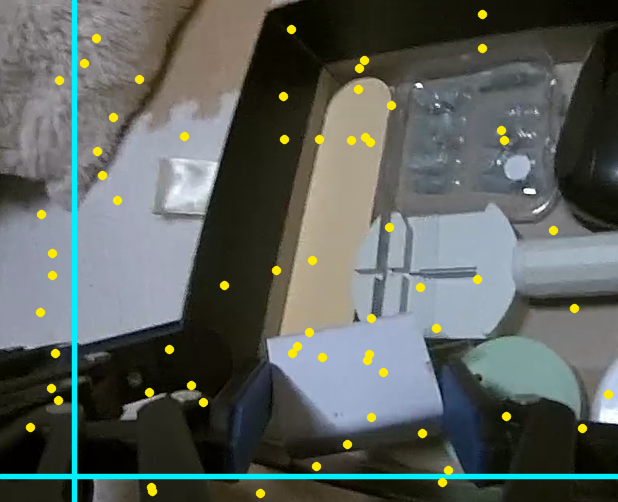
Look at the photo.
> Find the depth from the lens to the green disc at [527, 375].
approx. 17.6cm
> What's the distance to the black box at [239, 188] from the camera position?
approx. 22.2cm
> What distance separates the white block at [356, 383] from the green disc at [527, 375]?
approx. 7.2cm
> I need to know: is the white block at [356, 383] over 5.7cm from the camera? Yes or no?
yes
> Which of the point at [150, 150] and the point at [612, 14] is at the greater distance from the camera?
the point at [150, 150]
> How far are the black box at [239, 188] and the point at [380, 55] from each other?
approx. 8.8cm
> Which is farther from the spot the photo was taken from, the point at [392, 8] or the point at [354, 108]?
the point at [354, 108]
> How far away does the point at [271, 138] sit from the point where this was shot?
approx. 23.6cm
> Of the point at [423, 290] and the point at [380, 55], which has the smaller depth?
the point at [423, 290]
